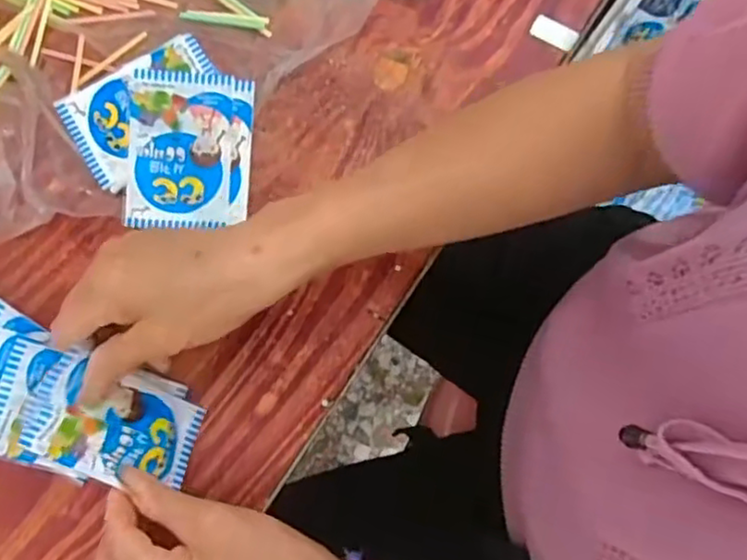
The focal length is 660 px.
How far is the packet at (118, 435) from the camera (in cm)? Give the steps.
Edge pixels: (25, 399), (190, 454)
Real span ≈ 9.6 cm
Span in the image = sqrt((190 - 25)^2 + (454 - 399)^2) = 174 px
Distance = focal length * real span / span in the image = 660 * 9.6 / 174 = 36.4 cm
